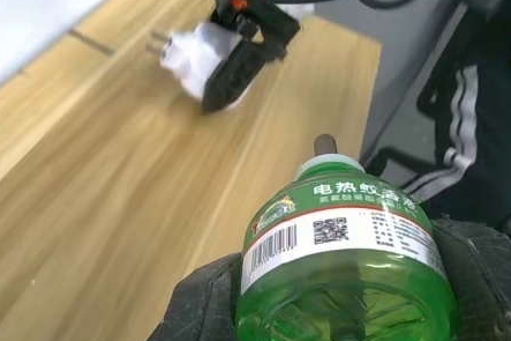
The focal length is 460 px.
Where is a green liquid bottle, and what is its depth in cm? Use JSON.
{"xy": [337, 286], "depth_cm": 7.9}
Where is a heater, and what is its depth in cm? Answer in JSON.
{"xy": [188, 56], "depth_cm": 31.9}
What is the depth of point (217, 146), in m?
0.34
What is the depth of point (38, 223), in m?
0.26
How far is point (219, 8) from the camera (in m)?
0.31
